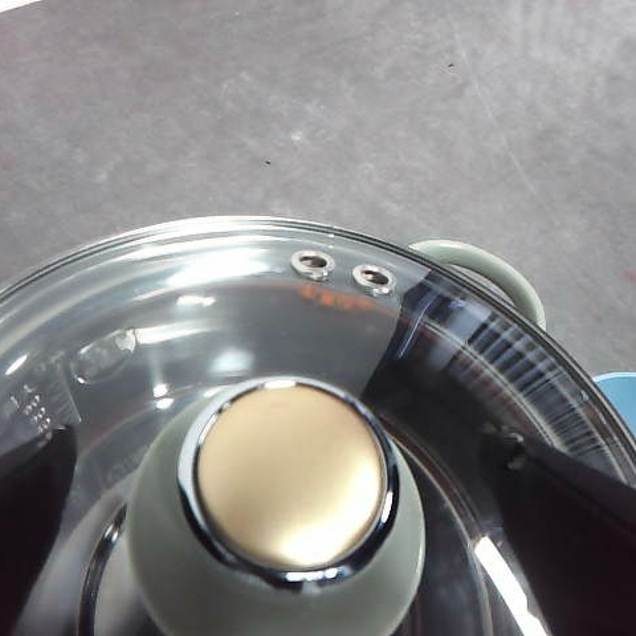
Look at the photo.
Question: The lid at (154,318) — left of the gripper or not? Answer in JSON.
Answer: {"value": true}

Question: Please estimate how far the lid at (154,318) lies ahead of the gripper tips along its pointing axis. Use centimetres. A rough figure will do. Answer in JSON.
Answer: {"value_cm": 9}

